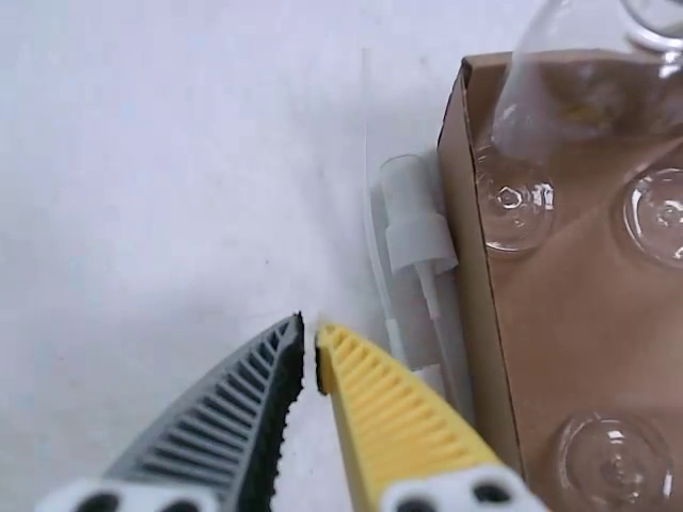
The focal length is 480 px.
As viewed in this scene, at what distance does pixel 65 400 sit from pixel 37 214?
0.073 meters

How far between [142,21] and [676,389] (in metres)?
0.256

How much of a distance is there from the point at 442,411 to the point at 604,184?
0.136m

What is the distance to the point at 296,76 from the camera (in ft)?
0.672

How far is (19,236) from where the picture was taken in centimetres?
18.6

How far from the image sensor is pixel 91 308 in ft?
0.582

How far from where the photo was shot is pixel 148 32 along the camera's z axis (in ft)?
0.698

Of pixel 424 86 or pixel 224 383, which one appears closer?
pixel 224 383

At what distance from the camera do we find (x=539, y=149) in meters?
0.185

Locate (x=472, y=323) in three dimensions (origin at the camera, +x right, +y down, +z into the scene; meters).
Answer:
(0.042, 0.021, 0.153)

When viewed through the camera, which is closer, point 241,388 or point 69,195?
point 241,388

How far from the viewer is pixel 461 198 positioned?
155 millimetres

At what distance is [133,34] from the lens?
213 mm

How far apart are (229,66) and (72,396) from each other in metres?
0.143

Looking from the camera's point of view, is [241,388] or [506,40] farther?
[506,40]

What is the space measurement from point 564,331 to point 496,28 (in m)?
0.132

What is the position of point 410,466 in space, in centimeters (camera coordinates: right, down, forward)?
(1.2, 3.5, 8.2)

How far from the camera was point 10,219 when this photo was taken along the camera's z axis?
0.189 meters

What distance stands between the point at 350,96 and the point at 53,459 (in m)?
0.173

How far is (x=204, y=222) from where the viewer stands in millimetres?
186

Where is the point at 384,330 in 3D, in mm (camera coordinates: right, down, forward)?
(15, 26, 173)
